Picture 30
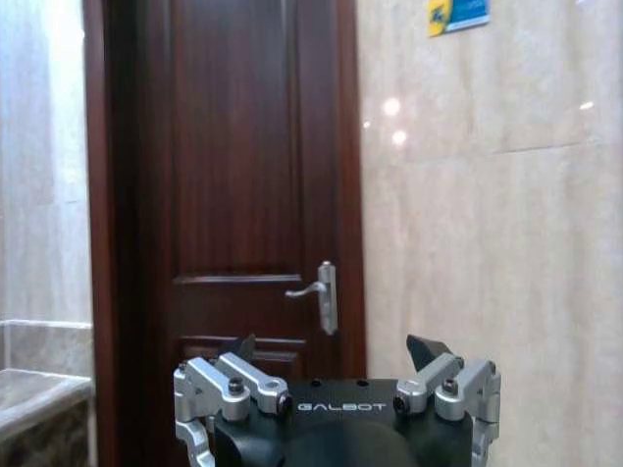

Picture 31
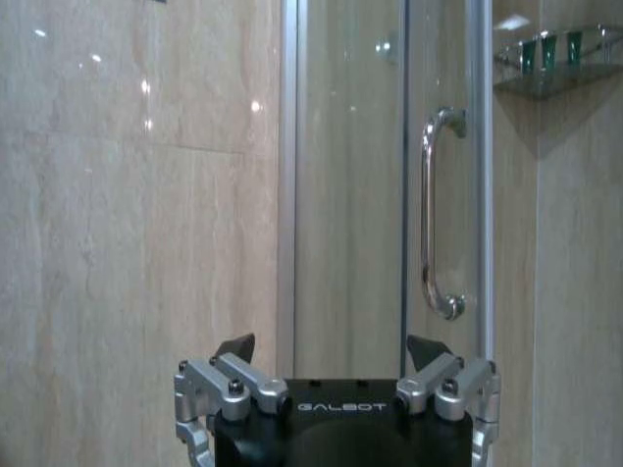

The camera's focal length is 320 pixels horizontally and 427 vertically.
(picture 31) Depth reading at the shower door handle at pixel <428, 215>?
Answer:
31 centimeters.
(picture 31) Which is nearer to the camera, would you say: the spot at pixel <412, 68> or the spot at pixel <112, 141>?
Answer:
The spot at pixel <412, 68>.
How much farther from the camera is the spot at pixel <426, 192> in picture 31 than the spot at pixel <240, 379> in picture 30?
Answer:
18 centimeters.
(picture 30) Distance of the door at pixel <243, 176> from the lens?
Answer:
96 centimeters.
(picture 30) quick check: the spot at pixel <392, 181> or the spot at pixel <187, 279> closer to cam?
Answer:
The spot at pixel <392, 181>.
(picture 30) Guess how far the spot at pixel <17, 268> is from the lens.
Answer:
108 centimeters.
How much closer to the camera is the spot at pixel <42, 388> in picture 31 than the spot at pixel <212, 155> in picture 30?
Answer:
43 centimeters.
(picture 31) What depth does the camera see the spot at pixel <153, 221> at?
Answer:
62 centimeters.
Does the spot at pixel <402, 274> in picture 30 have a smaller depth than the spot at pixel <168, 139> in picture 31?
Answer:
No.
